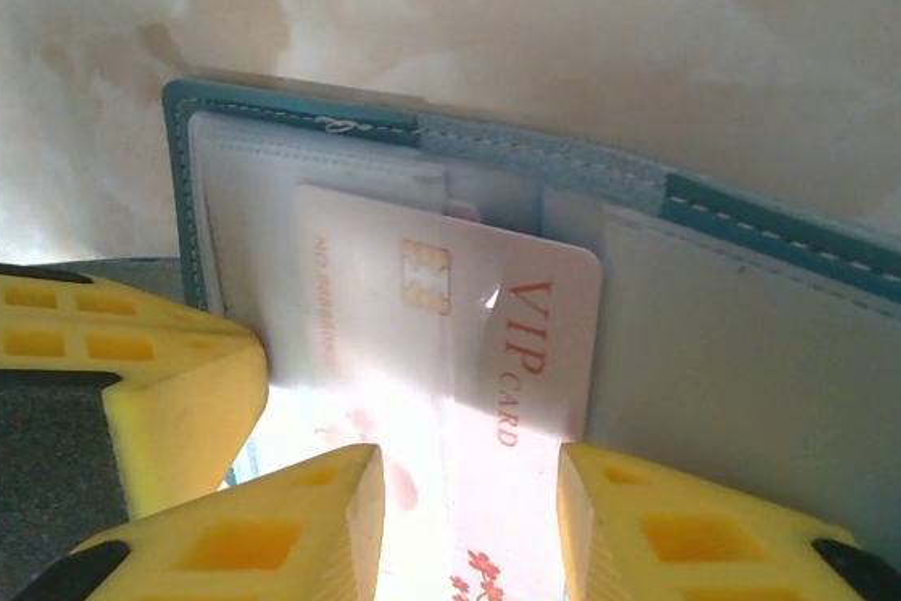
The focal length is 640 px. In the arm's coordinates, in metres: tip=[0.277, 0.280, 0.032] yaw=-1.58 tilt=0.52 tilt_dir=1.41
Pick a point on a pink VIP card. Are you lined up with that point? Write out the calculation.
Pink VIP card: pixel (452, 327)
Where the gripper would land: (506, 428)
Gap right in the picture ≈ -0.010 m
Gap up in the picture ≈ 0.015 m
Picture right, in the arm's axes = (cos(yaw), sin(yaw)) = (cos(-1.58), sin(-1.58)) = (-0.009, -1.000)
Picture up, in the arm's axes = (-sin(yaw), cos(yaw)) = (1.000, -0.009)
Move = gap right × picture right + gap up × picture up = -0.010 × (-0.009, -1.000) + 0.015 × (1.000, -0.009) = (0.015, 0.010) m
Goal = tip + move = (0.277, 0.280) + (0.015, 0.010) = (0.292, 0.290) m
Length of the move = √(0.015² + 0.010²) = 0.018 m
Lined up (within 0.02 m)? 0.018 < 0.02, so yes
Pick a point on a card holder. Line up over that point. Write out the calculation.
Card holder: pixel (787, 356)
Where the gripper would land: (506, 428)
Gap right in the picture ≈ 0.038 m
Gap up in the picture ≈ 0.022 m
Picture right, in the arm's axes = (cos(yaw), sin(yaw)) = (cos(-1.58), sin(-1.58)) = (-0.009, -1.000)
Picture up, in the arm's axes = (-sin(yaw), cos(yaw)) = (1.000, -0.009)
Move = gap right × picture right + gap up × picture up = 0.038 × (-0.009, -1.000) + 0.022 × (1.000, -0.009) = (0.022, -0.038) m
Goal = tip + move = (0.277, 0.280) + (0.022, -0.038) = (0.299, 0.242) m
Length of the move = √(0.022² + (-0.038)²) = 0.044 m
Lined up to begin with (within 0.02 m)? 0.044 ≥ 0.02, so no
